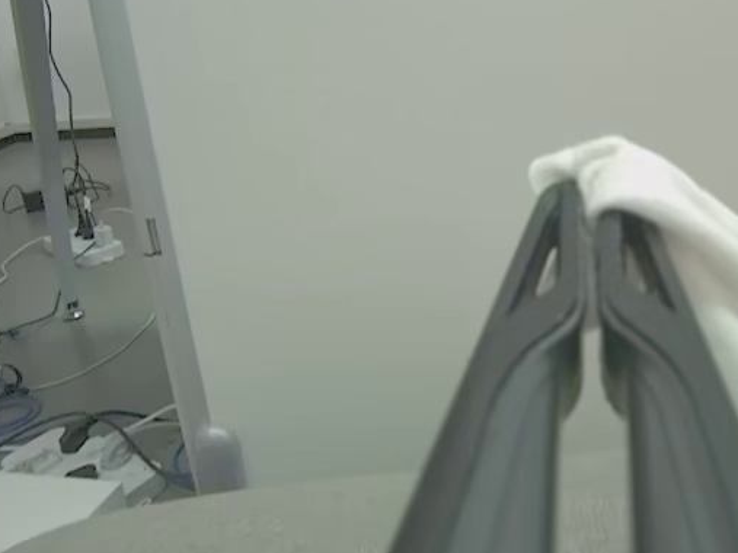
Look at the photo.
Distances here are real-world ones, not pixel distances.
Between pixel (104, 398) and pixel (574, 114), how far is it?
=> 107.5 cm.
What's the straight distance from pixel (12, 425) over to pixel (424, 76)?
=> 102.1 cm.
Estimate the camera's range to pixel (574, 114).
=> 56.8 cm.
